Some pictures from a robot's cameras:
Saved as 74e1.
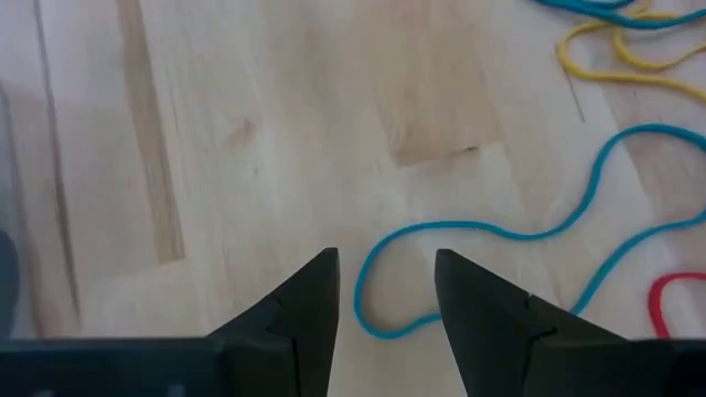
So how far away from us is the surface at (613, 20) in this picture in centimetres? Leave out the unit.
14.6
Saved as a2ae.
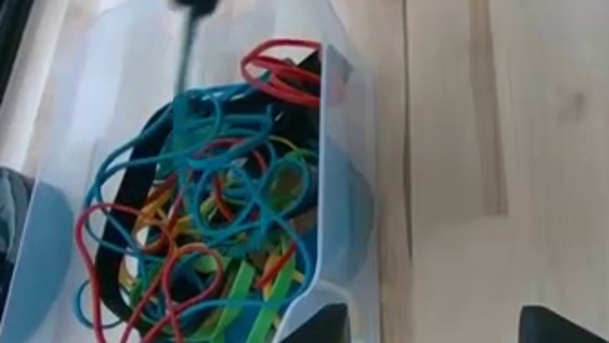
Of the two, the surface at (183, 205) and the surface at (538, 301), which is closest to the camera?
surface at (538, 301)
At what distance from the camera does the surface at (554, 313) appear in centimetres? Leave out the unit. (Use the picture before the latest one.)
6.6
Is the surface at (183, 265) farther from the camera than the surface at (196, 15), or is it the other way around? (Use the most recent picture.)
surface at (183, 265)
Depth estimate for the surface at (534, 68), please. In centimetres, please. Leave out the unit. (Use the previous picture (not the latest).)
14.5
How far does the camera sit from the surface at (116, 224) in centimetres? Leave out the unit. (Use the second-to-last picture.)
14.0
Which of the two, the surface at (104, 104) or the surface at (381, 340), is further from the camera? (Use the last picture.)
surface at (104, 104)
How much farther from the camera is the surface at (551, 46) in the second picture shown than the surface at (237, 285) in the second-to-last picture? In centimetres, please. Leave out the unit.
12.3
